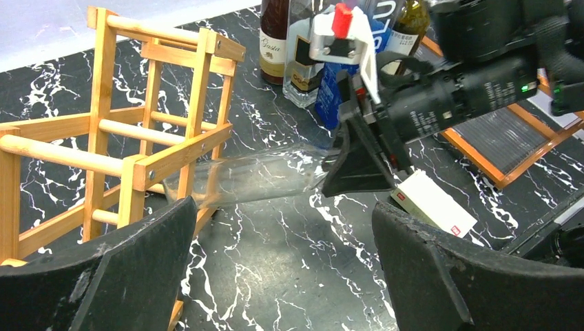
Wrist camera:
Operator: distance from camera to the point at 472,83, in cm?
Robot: 22.7
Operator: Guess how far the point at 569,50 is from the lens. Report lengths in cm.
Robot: 19.9
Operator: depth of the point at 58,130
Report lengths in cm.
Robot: 27.2
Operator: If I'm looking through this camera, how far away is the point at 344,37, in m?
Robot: 0.218
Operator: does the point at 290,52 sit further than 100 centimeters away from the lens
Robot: Nope.
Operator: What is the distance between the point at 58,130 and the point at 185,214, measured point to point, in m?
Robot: 0.222
